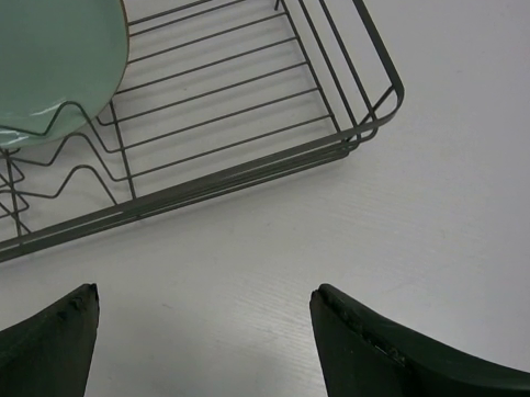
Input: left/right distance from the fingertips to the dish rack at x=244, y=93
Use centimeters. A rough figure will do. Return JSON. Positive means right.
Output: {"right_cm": 4}
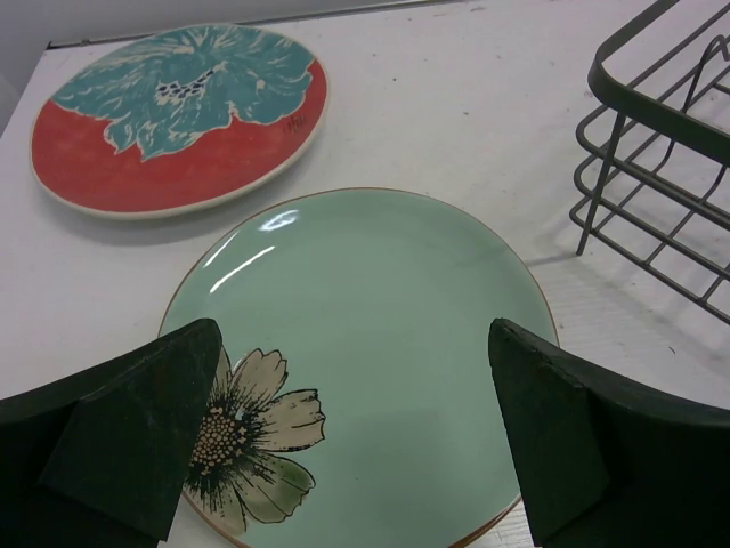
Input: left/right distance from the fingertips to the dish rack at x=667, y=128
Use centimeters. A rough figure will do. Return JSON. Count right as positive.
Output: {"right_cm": 11}
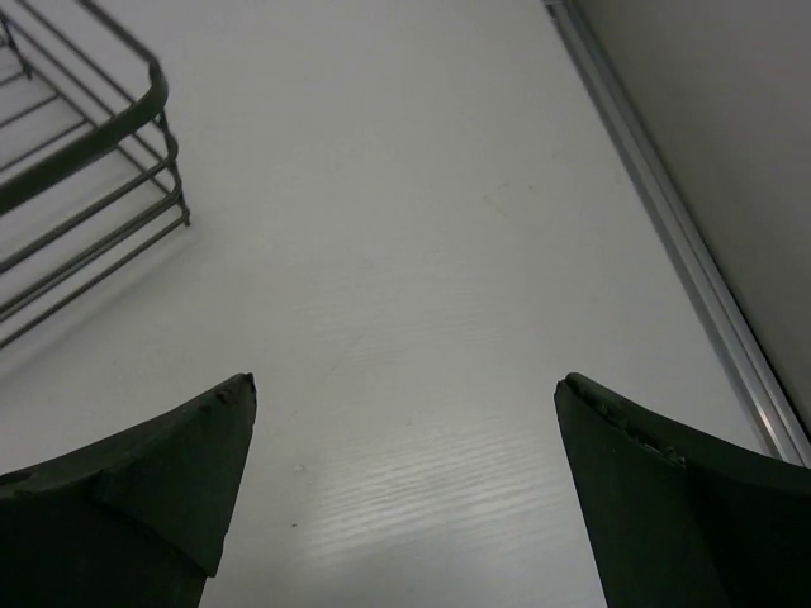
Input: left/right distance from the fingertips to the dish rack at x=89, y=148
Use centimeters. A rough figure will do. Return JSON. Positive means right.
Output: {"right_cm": -12}
